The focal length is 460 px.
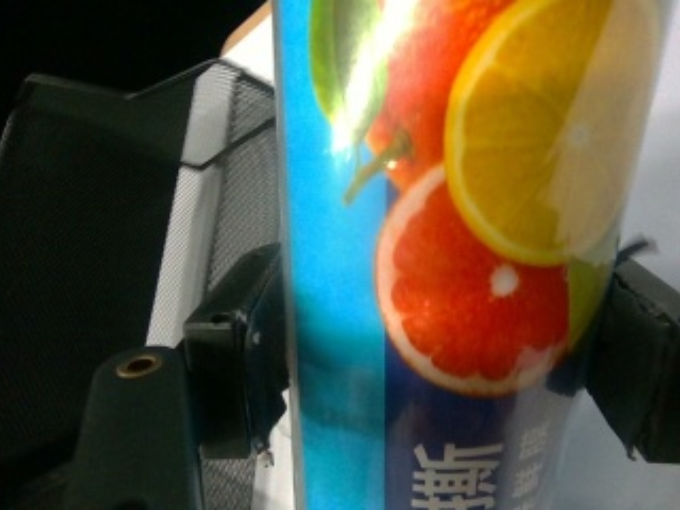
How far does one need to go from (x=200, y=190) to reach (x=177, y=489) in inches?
17.74

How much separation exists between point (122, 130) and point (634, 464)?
41.7 centimetres

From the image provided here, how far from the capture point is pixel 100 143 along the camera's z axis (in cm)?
40.7

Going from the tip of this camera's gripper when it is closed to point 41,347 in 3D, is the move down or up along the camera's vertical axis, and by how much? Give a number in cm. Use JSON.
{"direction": "down", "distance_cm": 6.8}

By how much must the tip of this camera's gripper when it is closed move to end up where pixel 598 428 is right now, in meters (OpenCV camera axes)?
(0.070, 0.054, 0.041)

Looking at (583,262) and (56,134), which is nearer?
(583,262)

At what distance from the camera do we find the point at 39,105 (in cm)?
37.5

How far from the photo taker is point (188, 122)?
391mm

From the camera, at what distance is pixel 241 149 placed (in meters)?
0.32

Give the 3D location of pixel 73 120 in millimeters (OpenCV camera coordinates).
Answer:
(-208, -106, 382)

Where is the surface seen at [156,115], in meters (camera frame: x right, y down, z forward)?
(-0.144, -0.111, 0.380)

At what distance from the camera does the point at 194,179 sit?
1.604 ft

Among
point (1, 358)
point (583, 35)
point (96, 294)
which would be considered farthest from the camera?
point (96, 294)

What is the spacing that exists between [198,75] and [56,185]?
0.530ft

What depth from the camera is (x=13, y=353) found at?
374 mm

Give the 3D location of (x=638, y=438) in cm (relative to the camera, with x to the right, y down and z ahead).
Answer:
(4.7, 2.9, 6.8)

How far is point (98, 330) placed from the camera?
17.26 inches

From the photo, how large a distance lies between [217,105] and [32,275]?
197 mm

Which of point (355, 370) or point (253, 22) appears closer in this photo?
point (355, 370)

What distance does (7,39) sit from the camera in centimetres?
37.9

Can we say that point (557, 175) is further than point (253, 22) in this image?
No

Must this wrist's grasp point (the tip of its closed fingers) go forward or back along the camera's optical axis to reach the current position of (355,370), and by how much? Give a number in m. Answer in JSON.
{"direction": "back", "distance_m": 0.051}

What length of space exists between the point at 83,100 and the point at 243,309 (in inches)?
14.59

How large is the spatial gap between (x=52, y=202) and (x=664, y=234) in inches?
16.53

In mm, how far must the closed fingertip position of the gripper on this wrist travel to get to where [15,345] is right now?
378

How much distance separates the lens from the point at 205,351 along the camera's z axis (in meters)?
0.07

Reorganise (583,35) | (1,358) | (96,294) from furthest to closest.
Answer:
1. (96,294)
2. (1,358)
3. (583,35)
